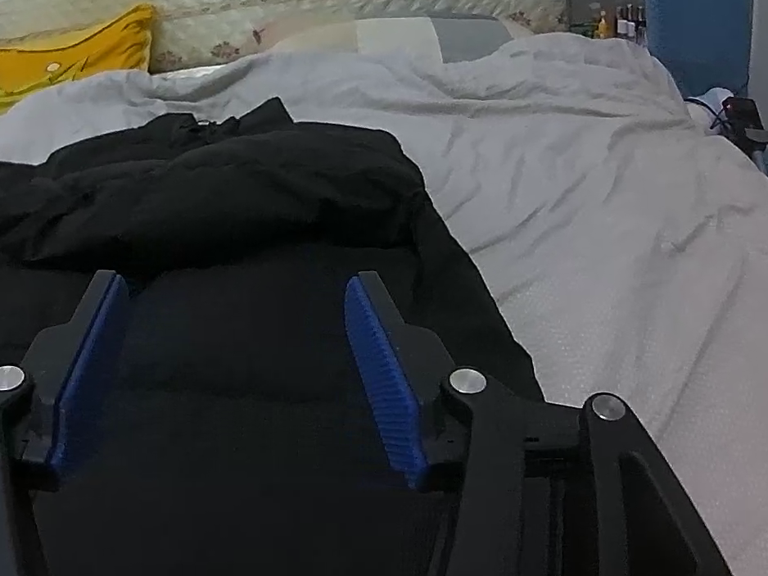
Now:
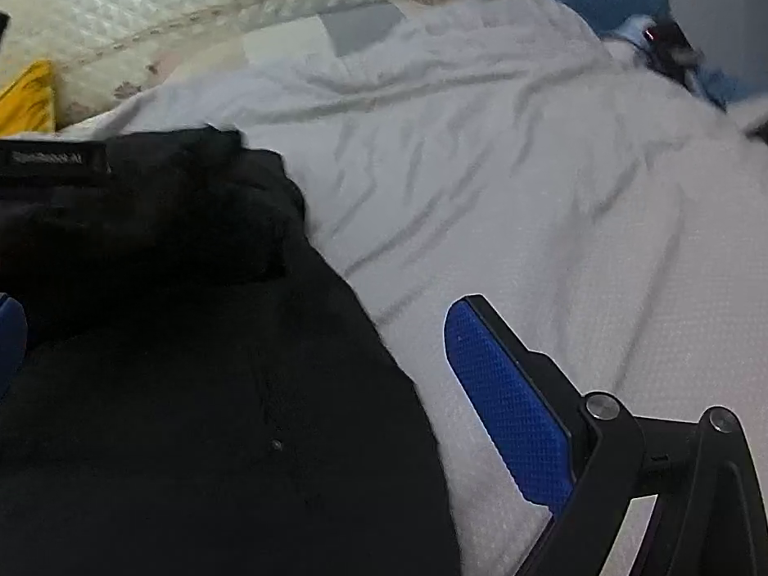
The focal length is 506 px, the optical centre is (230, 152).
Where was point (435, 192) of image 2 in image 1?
[535, 204]
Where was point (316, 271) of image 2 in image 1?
[446, 247]
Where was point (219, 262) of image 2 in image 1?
[355, 225]
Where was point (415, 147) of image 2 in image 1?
[518, 160]
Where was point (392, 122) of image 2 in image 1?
[497, 133]
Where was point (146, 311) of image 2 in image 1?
[279, 259]
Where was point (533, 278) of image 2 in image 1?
[620, 294]
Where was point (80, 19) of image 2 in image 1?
out of view
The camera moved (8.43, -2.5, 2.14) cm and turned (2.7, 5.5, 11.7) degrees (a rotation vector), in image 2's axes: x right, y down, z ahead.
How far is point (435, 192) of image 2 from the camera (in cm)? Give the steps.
In image 1: (535, 204)
Lens distortion: too large to triangulate
Depth by eye ≈ 48.4 cm
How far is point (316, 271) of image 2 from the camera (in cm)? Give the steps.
In image 1: (446, 247)
Lens distortion: too large to triangulate
Depth by eye ≈ 34.4 cm
